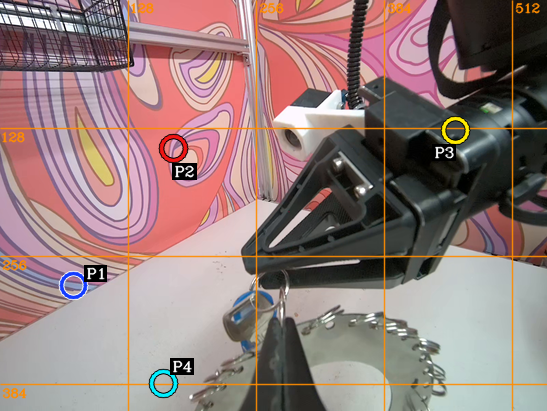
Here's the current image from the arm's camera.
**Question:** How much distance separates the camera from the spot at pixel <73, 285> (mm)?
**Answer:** Approx. 492 mm

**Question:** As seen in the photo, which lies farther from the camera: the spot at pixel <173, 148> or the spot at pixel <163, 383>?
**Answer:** The spot at pixel <173, 148>

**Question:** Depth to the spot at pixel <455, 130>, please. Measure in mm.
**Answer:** Approx. 87 mm

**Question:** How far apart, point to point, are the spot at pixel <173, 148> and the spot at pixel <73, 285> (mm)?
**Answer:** Approx. 349 mm

